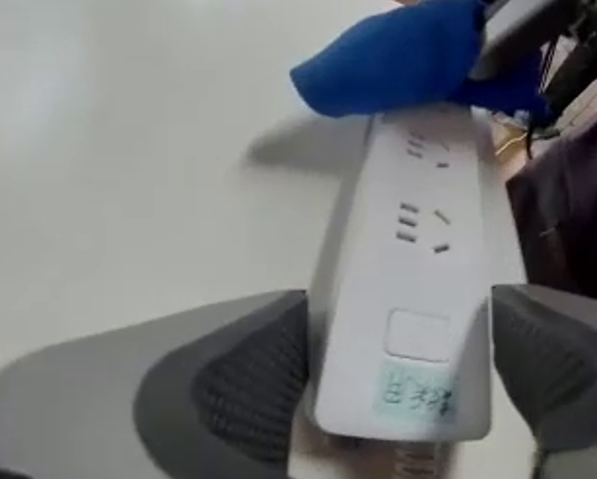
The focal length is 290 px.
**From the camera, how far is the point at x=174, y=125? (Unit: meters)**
0.150 meters

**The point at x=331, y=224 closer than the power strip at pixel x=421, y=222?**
No

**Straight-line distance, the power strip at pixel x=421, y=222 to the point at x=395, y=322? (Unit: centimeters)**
3.5 centimeters

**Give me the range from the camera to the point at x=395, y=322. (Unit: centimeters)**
8.7 centimeters

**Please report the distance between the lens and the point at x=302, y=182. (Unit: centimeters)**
14.7 centimeters

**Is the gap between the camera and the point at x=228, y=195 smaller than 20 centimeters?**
Yes

